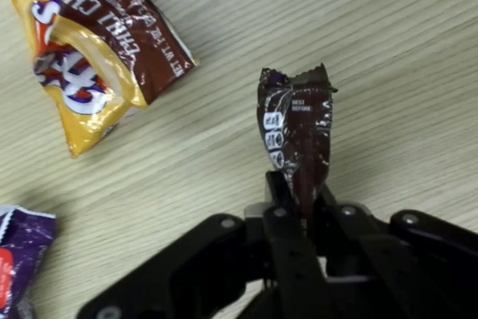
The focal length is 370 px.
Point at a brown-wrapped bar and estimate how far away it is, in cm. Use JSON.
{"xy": [304, 129], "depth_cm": 13.7}
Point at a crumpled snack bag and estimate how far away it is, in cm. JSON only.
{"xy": [101, 53], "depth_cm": 20.8}
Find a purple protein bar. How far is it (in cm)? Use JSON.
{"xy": [12, 272], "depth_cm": 23.8}
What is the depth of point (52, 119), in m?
0.25
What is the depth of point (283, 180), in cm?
15.8
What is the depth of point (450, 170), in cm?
22.8
